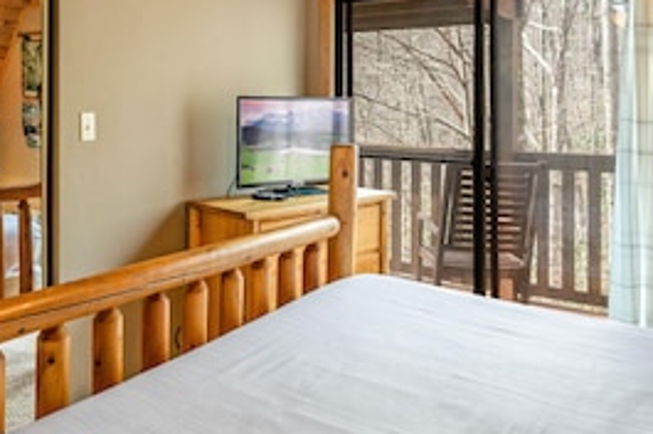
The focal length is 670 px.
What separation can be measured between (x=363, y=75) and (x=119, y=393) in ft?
10.3

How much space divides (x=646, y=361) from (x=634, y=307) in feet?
5.63

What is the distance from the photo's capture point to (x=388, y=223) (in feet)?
12.7

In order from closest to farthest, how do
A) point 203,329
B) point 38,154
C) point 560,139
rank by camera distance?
1. point 203,329
2. point 38,154
3. point 560,139

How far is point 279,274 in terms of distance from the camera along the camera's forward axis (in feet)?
7.22

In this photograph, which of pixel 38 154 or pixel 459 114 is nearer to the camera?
pixel 38 154

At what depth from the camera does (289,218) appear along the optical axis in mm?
3319

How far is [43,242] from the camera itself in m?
2.70

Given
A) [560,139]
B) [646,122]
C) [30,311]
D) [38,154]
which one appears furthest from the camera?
[560,139]

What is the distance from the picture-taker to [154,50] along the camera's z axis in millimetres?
3079

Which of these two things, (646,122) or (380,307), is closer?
(380,307)

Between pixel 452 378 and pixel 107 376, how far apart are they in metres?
0.79

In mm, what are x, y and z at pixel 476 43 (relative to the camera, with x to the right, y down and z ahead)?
(846, -998, 3750)

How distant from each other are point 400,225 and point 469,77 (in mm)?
1089

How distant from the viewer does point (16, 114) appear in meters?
2.57

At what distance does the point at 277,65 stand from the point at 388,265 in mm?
1371

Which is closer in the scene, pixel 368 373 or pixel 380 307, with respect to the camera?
pixel 368 373

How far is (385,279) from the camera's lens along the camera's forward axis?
226 cm

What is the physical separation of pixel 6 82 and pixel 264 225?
1298 mm

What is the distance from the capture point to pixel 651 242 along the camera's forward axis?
3.21 meters

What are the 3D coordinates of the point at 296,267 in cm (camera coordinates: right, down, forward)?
(-10, 15, 221)

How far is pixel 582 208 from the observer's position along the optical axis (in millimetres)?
4039

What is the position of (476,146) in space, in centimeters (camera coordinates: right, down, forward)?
(85, -42, 386)
